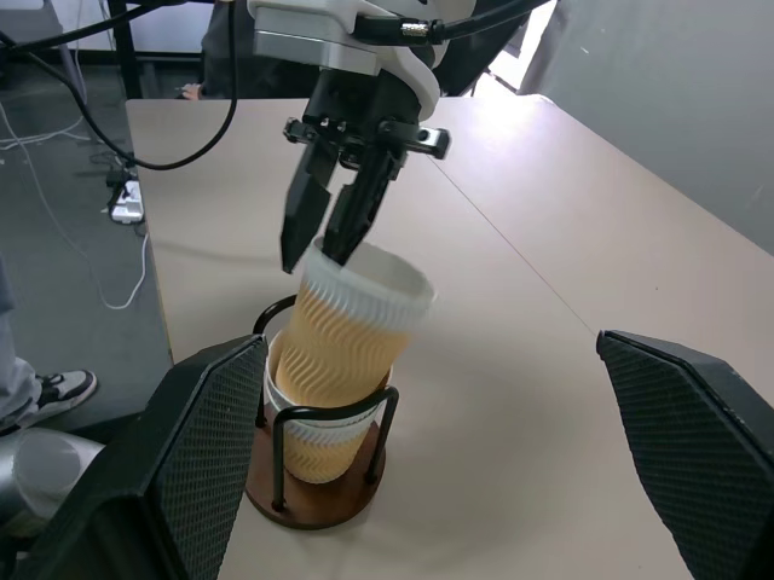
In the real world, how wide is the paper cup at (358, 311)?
About 60 mm
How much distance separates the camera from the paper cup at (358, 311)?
About 220 mm
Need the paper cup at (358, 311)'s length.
About 87 mm
